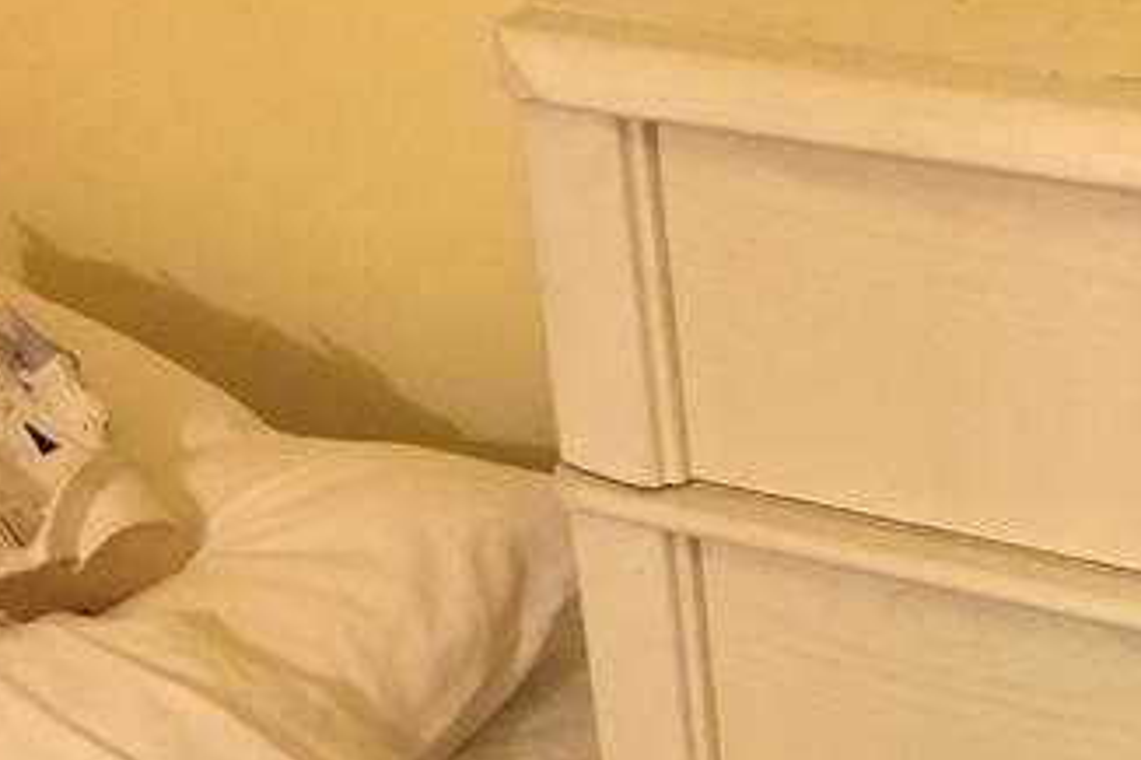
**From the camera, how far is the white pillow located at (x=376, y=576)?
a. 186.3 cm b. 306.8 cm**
a.

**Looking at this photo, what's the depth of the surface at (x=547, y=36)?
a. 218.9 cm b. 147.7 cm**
b.

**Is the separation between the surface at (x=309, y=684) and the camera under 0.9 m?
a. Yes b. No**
b.

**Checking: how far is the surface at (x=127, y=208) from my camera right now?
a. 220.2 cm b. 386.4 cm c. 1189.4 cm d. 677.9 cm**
a.

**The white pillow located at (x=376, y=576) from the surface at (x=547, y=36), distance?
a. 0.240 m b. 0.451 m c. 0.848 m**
b.

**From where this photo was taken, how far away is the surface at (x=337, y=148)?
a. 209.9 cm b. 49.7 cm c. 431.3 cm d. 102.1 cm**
a.

